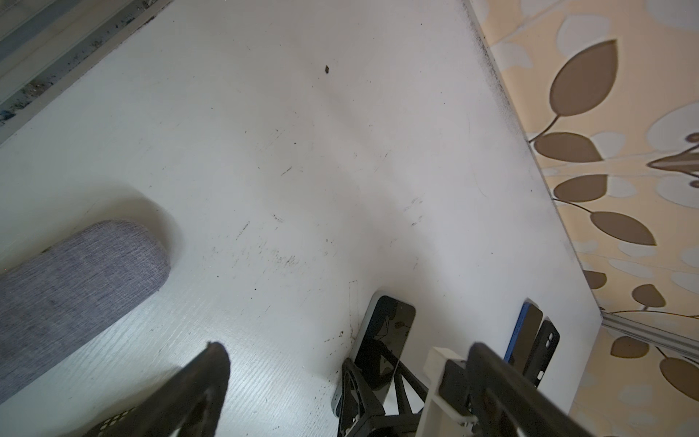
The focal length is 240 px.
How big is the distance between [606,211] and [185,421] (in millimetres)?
729

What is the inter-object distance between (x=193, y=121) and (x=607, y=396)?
1131 mm

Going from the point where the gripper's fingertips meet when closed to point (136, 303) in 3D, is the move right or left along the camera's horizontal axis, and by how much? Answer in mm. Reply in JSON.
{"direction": "left", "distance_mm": 154}

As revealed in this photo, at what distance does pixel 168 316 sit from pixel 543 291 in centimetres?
67.5

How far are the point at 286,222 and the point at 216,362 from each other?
17.7 cm

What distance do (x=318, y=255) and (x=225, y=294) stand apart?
0.098 metres

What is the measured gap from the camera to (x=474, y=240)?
407 mm

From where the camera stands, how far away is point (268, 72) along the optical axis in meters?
0.236

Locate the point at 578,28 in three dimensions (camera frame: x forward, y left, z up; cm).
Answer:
(32.7, -30.8, 23.9)

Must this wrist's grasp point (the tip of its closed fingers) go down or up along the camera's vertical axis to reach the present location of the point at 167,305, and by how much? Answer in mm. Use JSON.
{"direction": "down", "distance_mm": 19}

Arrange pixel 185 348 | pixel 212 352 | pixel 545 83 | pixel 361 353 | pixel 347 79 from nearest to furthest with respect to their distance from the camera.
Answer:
1. pixel 212 352
2. pixel 185 348
3. pixel 347 79
4. pixel 361 353
5. pixel 545 83

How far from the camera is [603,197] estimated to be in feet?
1.591

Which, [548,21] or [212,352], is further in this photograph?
[548,21]

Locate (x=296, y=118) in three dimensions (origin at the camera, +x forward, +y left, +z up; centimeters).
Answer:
(25.2, 5.4, 9.7)

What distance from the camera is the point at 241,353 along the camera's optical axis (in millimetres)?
246

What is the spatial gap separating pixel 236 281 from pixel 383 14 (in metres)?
0.326

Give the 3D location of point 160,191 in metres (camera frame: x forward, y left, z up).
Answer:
(0.204, 0.158, 0.022)

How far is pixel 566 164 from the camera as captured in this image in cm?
47.9

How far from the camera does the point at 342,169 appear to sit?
0.281m

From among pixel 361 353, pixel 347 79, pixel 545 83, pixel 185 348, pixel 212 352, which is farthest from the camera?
pixel 545 83

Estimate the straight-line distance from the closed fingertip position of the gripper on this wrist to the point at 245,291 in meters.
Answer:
0.181

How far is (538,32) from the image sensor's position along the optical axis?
0.355 m

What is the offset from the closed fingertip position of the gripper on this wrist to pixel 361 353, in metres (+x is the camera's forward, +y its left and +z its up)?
(0.213, -0.016, -0.108)

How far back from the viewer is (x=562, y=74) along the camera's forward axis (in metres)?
0.374

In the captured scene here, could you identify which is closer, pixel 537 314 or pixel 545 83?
pixel 545 83

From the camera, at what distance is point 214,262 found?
0.227 m

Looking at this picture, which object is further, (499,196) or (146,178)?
(499,196)
